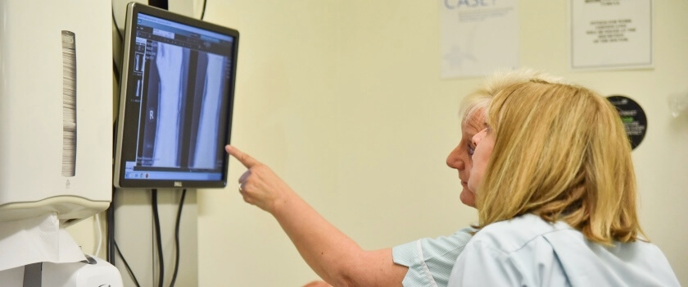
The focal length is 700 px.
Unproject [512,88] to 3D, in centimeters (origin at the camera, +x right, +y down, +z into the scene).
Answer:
(31, -10, 129)

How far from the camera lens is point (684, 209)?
2227 mm

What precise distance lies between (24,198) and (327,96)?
151cm

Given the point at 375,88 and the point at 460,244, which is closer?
the point at 460,244

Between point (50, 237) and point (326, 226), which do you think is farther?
point (326, 226)

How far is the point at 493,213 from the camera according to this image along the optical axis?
1.19 metres

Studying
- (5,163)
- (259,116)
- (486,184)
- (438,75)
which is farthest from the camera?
(438,75)

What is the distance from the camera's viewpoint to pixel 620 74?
2293mm

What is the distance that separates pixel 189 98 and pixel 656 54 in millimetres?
1517

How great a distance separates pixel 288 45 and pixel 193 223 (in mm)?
720

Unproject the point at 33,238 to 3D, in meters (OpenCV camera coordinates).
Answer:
(-0.50, 0.15, 1.13)

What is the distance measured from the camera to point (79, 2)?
46.0 inches

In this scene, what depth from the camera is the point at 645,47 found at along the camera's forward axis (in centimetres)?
227

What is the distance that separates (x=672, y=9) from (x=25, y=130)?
1983mm

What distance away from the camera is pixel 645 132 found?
7.43 feet

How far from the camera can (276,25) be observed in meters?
2.14

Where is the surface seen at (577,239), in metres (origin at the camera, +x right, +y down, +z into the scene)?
(0.37, 0.15, 1.11)

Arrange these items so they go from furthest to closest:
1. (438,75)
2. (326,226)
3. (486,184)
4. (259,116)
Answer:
(438,75) → (259,116) → (326,226) → (486,184)

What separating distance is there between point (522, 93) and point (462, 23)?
122cm

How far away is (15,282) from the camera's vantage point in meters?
1.17

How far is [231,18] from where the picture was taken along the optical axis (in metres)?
1.92

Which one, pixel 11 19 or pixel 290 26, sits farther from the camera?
pixel 290 26

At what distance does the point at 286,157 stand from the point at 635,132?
1.14 meters
